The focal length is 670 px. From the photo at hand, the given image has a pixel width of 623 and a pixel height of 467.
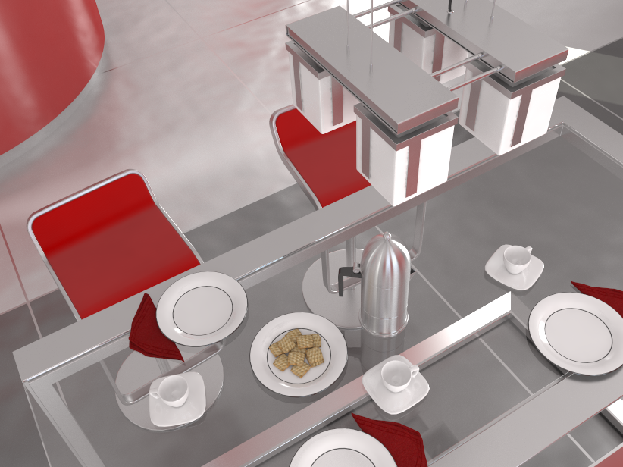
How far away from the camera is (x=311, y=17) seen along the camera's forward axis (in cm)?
106

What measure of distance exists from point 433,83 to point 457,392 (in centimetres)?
74

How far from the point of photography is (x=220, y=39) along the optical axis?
4237 millimetres

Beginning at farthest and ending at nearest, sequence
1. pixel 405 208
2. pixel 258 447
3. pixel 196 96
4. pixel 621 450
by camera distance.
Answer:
pixel 196 96 > pixel 621 450 > pixel 405 208 > pixel 258 447

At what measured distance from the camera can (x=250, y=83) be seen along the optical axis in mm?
3903

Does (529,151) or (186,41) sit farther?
(186,41)

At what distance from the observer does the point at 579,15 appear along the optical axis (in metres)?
4.21

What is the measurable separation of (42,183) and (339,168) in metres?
1.86

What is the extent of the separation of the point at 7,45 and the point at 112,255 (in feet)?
5.63

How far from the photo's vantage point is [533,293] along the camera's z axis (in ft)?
5.16

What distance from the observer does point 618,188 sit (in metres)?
1.79

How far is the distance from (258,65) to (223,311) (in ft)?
8.91

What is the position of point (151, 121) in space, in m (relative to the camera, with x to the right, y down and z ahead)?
(-0.89, -0.62, 3.71)

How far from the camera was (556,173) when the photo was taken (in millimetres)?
1837

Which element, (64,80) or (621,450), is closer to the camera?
(621,450)

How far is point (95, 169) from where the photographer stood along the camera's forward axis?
136 inches

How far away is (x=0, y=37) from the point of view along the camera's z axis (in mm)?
3145

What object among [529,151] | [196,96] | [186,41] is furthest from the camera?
[186,41]

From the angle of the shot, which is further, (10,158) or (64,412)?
(10,158)

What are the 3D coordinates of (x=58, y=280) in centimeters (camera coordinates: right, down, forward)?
(-76, 14, 201)

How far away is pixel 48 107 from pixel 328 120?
2889mm

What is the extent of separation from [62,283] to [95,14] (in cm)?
249

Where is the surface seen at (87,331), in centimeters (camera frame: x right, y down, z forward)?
(-52, 23, 156)
